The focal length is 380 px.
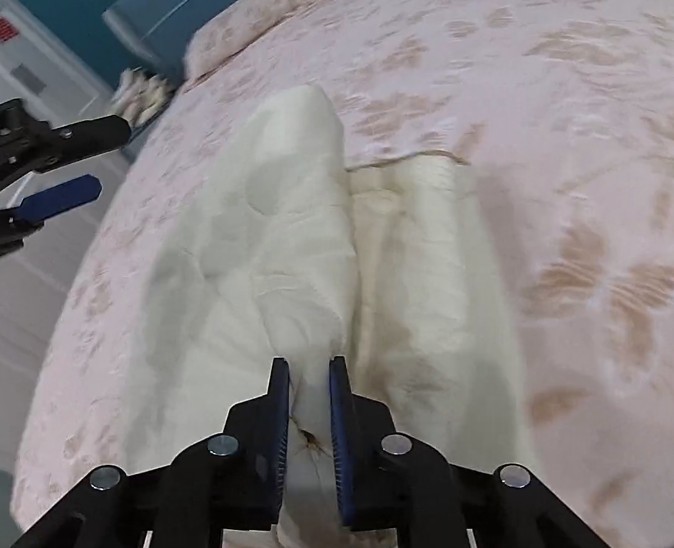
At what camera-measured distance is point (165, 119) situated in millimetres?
1251

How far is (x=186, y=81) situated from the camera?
1614 millimetres

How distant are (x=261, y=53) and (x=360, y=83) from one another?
2.260 feet

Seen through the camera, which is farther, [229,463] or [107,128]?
[107,128]

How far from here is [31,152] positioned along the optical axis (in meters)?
0.120

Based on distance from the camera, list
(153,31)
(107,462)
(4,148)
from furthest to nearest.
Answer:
1. (153,31)
2. (107,462)
3. (4,148)

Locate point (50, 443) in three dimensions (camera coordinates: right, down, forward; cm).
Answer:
(-44.4, 26.7, 43.7)

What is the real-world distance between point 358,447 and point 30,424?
2.563ft

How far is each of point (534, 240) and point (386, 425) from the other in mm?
197

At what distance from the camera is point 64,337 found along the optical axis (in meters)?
0.622

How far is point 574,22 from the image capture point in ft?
1.096

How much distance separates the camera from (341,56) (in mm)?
621

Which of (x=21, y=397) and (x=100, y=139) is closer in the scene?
(x=100, y=139)

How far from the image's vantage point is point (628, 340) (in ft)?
0.535

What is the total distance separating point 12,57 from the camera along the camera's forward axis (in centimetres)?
116.7

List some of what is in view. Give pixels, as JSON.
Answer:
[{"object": "cream quilted garment", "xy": [283, 243]}]

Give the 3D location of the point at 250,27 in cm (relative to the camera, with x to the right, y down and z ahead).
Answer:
(-30.1, -90.2, 117.4)

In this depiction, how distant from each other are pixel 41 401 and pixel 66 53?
2.021 metres
